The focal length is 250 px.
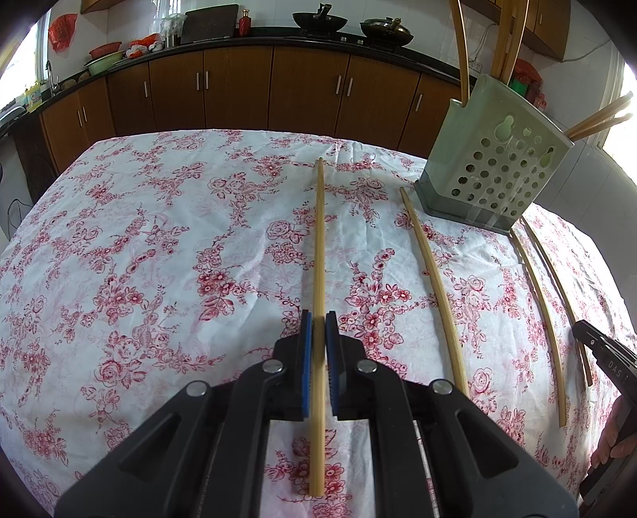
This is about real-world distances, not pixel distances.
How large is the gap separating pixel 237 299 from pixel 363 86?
4.231ft

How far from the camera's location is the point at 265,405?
0.060 metres

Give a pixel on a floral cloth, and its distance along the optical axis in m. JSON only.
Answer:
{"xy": [139, 239], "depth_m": 0.146}

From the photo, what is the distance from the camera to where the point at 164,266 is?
5.39 inches

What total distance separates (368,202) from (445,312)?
114 millimetres

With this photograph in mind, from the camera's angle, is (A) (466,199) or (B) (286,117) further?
(B) (286,117)

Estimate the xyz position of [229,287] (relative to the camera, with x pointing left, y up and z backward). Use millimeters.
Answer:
(51, -16, -136)

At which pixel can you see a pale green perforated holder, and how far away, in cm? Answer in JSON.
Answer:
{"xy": [493, 159], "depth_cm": 15.7}

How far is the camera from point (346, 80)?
0.985m

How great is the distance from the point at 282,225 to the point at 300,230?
0.013m

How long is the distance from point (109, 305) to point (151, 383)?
6.0 centimetres

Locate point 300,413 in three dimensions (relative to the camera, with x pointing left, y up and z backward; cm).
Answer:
(0.5, -4.4, -6.1)

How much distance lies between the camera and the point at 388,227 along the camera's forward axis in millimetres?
191

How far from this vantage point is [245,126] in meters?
1.195

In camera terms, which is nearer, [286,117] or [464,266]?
[464,266]

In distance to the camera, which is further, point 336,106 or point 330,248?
point 336,106

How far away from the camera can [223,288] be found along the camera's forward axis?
0.443 ft

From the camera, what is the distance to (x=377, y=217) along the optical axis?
197 mm

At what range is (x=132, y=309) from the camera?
114 millimetres
